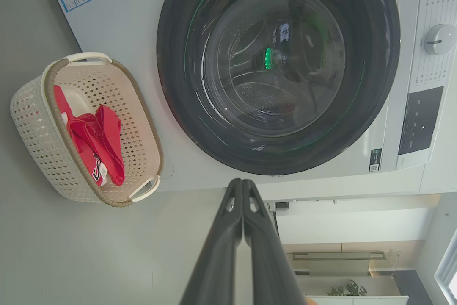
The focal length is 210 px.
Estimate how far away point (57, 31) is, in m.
0.427
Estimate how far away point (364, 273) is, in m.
4.192
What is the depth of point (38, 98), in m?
0.292
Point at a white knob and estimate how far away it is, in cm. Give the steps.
Location: (441, 39)
Edges: (440, 54), (441, 23)
Apparent size = sqrt((441 - 440)**2 + (54 - 23)**2) = 31 px
Actual size ~ 5.9 cm
Depth = focal length * actual size / apparent size = 210 * 5.9 / 31 = 40.0 cm
